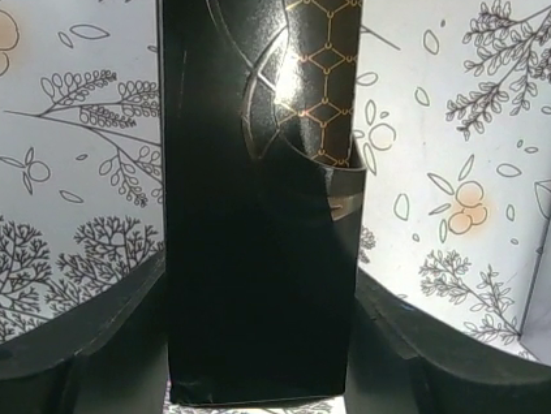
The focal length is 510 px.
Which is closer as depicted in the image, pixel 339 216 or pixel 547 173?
pixel 339 216

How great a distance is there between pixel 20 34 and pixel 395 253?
0.125 m

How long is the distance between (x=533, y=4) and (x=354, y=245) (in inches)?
3.75

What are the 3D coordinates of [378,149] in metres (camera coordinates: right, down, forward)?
(0.030, -0.017, 0.153)

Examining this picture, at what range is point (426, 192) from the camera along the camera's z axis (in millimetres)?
161

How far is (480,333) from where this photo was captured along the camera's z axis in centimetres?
18.4

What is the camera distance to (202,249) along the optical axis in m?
0.103

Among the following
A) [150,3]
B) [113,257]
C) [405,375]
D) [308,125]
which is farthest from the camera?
[113,257]

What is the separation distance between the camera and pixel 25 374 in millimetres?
61

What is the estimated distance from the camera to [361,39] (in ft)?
0.462

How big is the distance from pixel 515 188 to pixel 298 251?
9.6cm

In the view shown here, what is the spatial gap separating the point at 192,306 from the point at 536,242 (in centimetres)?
12.7

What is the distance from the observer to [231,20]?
0.090m

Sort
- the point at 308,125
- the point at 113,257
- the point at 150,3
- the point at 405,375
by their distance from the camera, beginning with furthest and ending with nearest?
the point at 113,257
the point at 150,3
the point at 308,125
the point at 405,375

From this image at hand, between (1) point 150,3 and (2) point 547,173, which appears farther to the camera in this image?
(2) point 547,173

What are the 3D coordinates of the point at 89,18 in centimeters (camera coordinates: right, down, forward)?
(-4.7, -4.7, 12.6)

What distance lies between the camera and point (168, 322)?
0.107m

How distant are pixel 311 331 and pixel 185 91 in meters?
0.057

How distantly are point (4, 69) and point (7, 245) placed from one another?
49 mm

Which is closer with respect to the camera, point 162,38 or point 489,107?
point 162,38

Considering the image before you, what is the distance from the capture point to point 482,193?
16.5cm

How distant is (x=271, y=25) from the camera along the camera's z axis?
0.300 ft

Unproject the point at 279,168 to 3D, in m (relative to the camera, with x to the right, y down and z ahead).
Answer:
(0.001, -0.007, 0.100)
